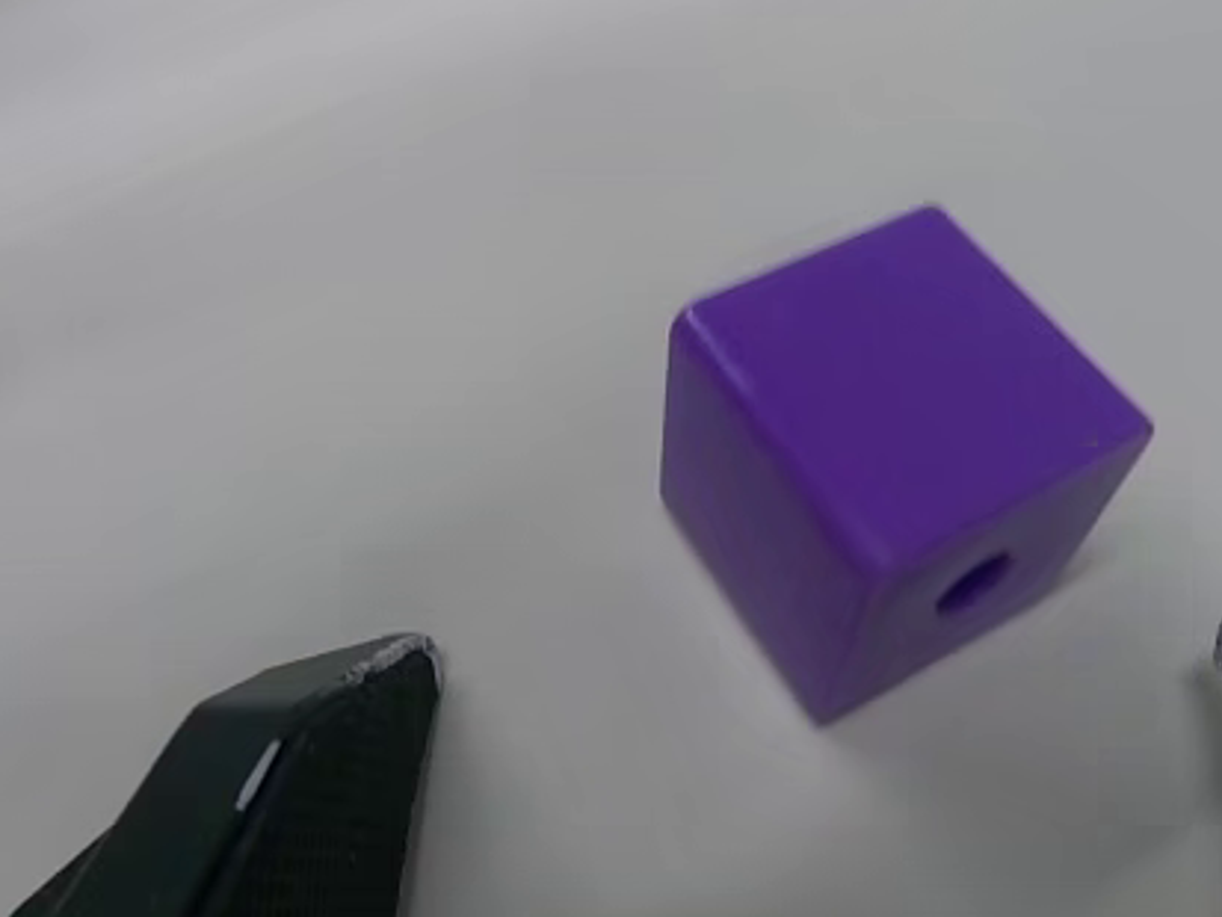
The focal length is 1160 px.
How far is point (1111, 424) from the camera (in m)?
0.091
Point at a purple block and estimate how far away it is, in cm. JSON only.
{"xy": [900, 451], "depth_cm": 8.7}
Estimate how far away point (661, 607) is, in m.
0.110
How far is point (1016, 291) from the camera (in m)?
0.097
